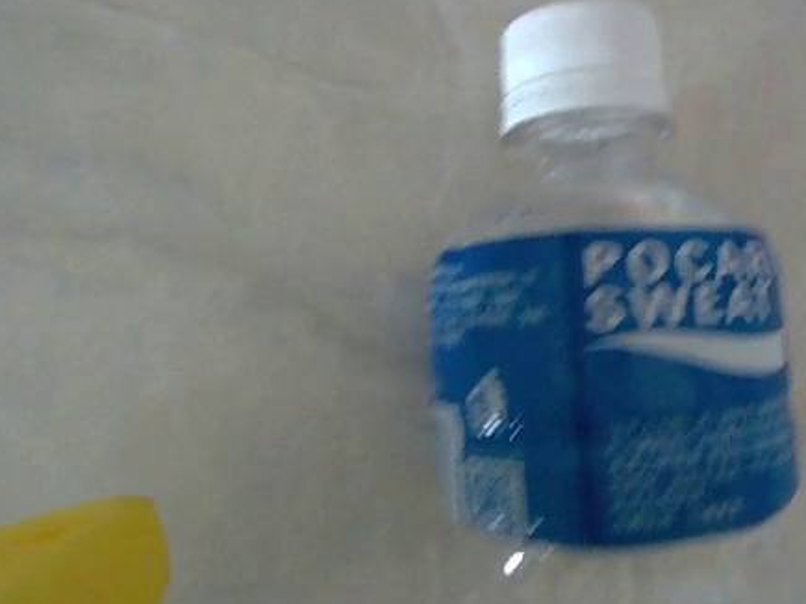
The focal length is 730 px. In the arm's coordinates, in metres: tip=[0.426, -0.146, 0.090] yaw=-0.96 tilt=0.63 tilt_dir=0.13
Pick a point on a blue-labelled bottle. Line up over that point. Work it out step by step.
Blue-labelled bottle: at (608, 390)
Where the gripper would land: (480, 503)
Gap right in the picture ≈ 0.015 m
Gap up in the picture ≈ 0.018 m
Picture right, in the arm's axes = (cos(yaw), sin(yaw)) = (cos(-0.96), sin(-0.96)) = (0.574, -0.819)
Picture up, in the arm's axes = (-sin(yaw), cos(yaw)) = (0.819, 0.574)
Move = gap right × picture right + gap up × picture up = 0.015 × (0.574, -0.819) + 0.018 × (0.819, 0.574) = (0.023, -0.002) m
Goal = tip + move = (0.426, -0.146) + (0.023, -0.002) = (0.449, -0.148) m
Distance to move = √(0.023² + (-0.002)²) = 0.023 m
Already lined up (within 0.02 m)? 0.023 ≥ 0.02, so no
